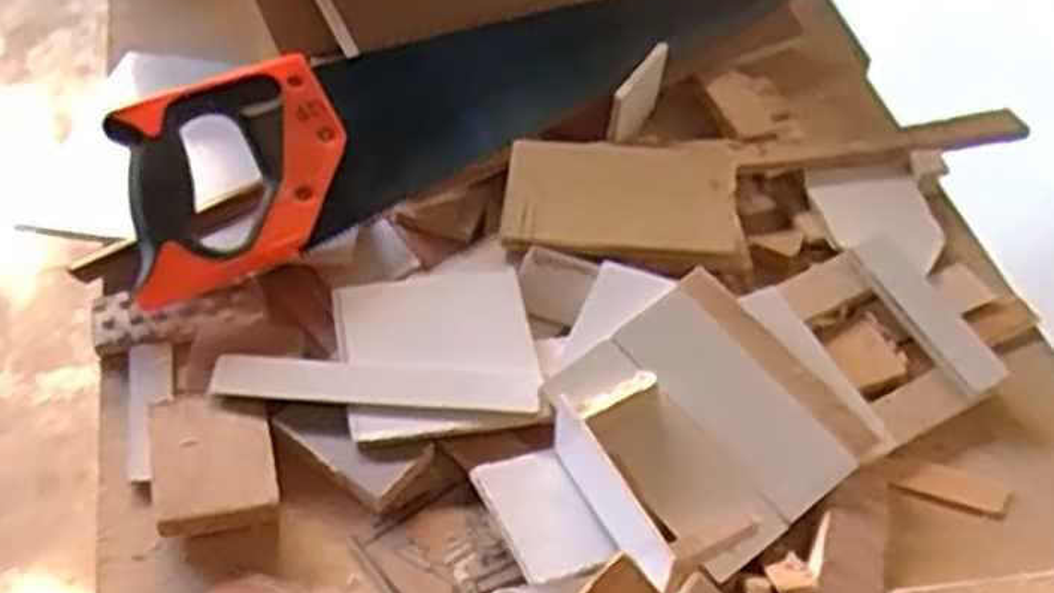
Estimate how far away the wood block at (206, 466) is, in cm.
55.4
